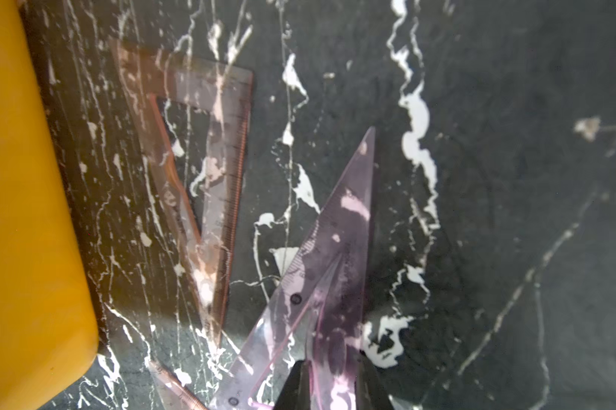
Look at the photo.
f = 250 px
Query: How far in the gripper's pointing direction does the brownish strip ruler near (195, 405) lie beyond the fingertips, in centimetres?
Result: 1.5cm.
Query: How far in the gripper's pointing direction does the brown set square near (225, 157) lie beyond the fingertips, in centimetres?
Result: 2.7cm.
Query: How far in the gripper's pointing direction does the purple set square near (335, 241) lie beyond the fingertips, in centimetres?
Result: 0.8cm.
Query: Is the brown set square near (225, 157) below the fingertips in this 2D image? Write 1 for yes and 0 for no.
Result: 0.
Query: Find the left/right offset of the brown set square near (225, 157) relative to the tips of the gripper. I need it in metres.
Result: Something like 0.039m left.
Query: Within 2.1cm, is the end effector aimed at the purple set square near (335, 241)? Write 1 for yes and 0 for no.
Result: 0
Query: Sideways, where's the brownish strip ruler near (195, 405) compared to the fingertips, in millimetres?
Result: 72mm left, approximately.
